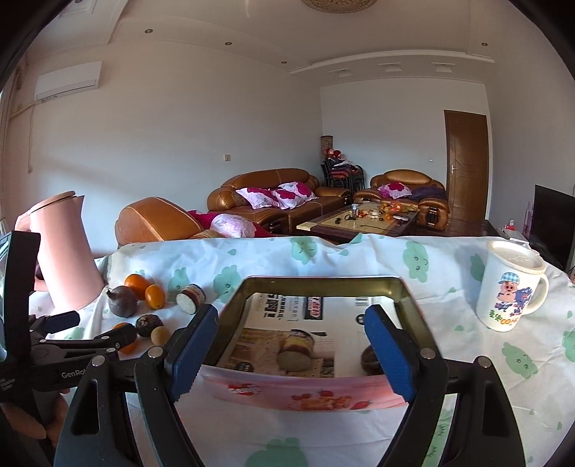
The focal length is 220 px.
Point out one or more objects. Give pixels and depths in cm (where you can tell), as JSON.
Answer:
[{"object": "dark fruit", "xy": [370, 355]}, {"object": "white cartoon mug", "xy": [510, 287]}, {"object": "jar", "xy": [295, 348], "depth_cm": 17.8}, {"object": "pink tin", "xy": [316, 392], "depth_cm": 13.4}]

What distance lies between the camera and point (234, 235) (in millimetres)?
1342

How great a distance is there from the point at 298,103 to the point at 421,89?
2494mm

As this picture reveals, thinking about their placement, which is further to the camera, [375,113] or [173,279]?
[375,113]

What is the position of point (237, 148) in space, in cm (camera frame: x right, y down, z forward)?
(-74.0, -139.4, 283.0)

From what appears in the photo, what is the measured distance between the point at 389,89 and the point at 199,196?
4.028 metres

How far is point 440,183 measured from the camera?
3062 mm

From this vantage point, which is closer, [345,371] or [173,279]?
[345,371]

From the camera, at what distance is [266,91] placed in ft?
9.737

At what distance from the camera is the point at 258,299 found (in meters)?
0.288

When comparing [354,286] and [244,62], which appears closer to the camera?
[354,286]

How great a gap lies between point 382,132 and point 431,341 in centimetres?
454.5

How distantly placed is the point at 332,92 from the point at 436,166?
267.3cm

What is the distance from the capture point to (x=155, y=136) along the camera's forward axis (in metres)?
1.897

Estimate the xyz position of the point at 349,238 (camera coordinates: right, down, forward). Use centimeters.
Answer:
(41.8, -6.2, 151.6)

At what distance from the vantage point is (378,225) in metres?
1.676

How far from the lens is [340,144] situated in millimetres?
4249

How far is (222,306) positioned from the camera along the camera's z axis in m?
0.284
